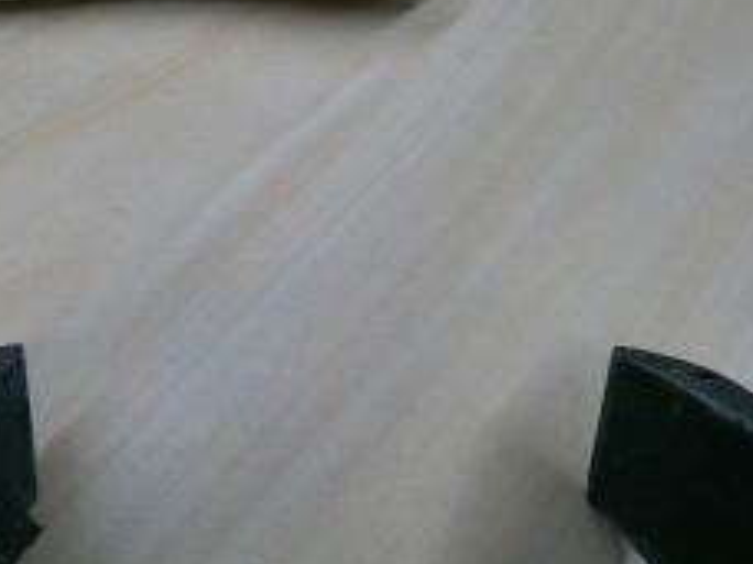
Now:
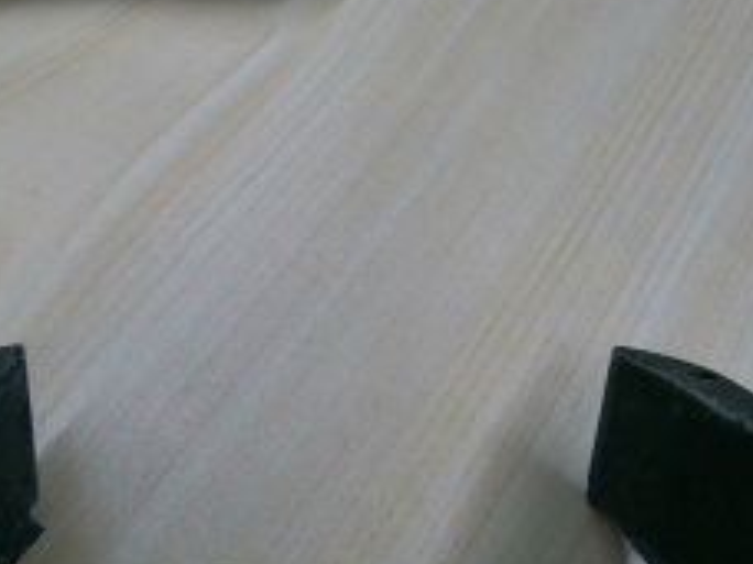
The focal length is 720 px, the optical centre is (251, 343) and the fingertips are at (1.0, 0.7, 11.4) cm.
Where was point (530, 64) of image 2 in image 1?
[637, 113]
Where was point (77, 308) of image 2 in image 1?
[155, 335]
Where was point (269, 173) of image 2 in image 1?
[358, 209]
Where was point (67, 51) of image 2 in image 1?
[159, 66]
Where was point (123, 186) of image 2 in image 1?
[209, 211]
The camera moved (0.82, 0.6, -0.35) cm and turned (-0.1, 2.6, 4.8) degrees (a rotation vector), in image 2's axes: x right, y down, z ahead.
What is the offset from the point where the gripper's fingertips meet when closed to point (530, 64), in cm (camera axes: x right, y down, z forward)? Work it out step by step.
Same point in image 1: (637, 113)
Lens distortion: small
With the camera's turn undone = (637, 113) rotated by (0.1, -2.6, -4.8) degrees = (576, 87)
Shift in x = 576 - 530 = 46 px
Pixels from centre = 576 - 251 = 325 px
Depth = (focal length · move right - pixels from centre · move ahead) / shift = (720 · 0.82 - 325 · (-0.35)) / 46 = (590.4 - (-113.75)) / 46 = 704.15 / 46 = 15.3 cm
Right of the camera = (x - centre x) · depth / focal length = (530 - 251) · 15.3 / 720 = 5.9 cm
Down from the camera = (y - centre y) · depth / focal length = (64 - 343) · 15.3 / 720 = -5.9 cm
From the fingertips = (right, down, depth) - fingertips = (5.9, -5.9, 15.3) - (1.0, 0.7, 11.4) = (4.9, -6.6, 3.9) cm
Would closing now pinch that exact spot? no
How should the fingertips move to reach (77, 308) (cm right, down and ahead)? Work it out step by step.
Same point in image 1: (155, 335)
Lens distortion: small
With the camera's turn undone = (155, 335) rotated by (0.1, -2.6, -4.8) degrees = (121, 343)
Shift in x = 121 - 77 = 44 px
Pixels from centre = 121 - 251 = -130 px
Depth = (focal length · move right - pixels from centre · move ahead) / shift = (720 · 0.82 - (-130) · (-0.35)) / 44 = (590.4 - 45.5) / 44 = 544.9 / 44 = 12.4 cm
Right of the camera = (x - centre x) · depth / focal length = (77 - 251) · 12.4 / 720 = -3.0 cm
Down from the camera = (y - centre y) · depth / focal length = (308 - 343) · 12.4 / 720 = -0.6 cm
From the fingertips = (right, down, depth) - fingertips = (-3.0, -0.6, 12.4) - (1.0, 0.7, 11.4) = (-4.0, -1.3, 1.0) cm
Would closing now pinch that exact spot? maybe
